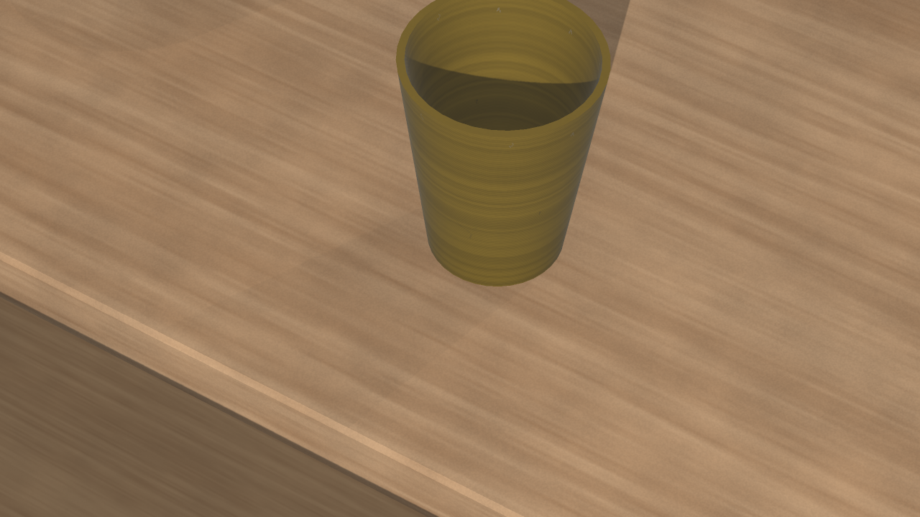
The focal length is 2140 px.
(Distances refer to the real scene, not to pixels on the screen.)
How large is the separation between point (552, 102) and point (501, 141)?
0.07 metres

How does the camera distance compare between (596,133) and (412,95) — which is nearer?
(412,95)

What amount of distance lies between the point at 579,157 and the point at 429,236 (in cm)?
7.7

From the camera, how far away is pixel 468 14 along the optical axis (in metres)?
0.78

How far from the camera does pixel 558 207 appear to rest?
777 mm

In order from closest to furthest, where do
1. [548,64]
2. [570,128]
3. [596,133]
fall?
[570,128] < [548,64] < [596,133]

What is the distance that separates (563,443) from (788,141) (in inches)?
6.91

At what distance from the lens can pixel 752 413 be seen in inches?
30.36

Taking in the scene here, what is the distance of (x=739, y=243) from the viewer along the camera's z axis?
2.698ft

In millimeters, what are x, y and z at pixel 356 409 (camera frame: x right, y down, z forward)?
(-37, 54, 769)

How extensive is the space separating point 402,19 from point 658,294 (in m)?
0.18

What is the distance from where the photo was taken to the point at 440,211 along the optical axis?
0.78 meters

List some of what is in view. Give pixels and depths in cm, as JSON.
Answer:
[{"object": "cup", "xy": [503, 85], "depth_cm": 80.2}]

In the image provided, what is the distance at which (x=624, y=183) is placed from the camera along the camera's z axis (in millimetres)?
841

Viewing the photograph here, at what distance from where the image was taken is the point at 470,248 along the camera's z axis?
0.79 m

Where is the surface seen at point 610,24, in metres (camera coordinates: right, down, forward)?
(0.063, -0.098, 0.898)

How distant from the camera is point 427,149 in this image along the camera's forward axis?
0.75 metres

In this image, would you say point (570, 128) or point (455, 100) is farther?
point (455, 100)
